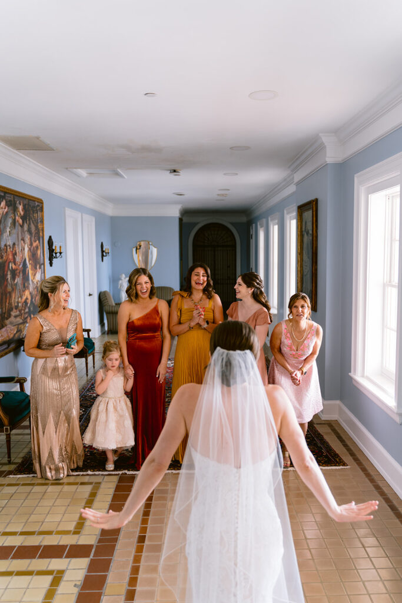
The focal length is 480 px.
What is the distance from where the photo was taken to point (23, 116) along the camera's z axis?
4.16 meters

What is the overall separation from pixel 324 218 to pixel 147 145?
2.11 meters

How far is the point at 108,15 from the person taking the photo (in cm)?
239

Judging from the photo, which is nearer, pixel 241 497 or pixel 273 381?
pixel 241 497

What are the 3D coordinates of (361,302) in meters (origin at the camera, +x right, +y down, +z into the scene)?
(1.50, 0.01, 4.52)

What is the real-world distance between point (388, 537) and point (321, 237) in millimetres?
3061

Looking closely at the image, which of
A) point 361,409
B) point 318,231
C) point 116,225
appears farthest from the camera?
point 116,225

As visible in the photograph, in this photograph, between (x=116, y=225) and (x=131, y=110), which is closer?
(x=131, y=110)

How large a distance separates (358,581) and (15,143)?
16.2 ft

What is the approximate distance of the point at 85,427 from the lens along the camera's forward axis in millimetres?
5094

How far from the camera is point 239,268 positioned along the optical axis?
49.4ft

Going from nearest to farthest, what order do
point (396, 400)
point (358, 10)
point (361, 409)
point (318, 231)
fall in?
1. point (358, 10)
2. point (396, 400)
3. point (361, 409)
4. point (318, 231)

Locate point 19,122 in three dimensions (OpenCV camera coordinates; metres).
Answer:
(-1.62, -1.60, 4.31)

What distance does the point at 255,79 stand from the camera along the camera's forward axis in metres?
3.31

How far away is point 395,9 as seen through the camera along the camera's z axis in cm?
238

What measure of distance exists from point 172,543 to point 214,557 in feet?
1.30

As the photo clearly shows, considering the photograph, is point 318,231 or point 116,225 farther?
point 116,225

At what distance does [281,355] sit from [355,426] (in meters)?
1.22

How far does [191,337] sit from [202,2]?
2.42 metres

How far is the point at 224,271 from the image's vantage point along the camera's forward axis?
15.4m

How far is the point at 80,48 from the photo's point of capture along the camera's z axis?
9.15 ft

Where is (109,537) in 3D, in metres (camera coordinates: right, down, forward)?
(-0.59, 1.52, 3.13)

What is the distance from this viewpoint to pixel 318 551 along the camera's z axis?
2928mm
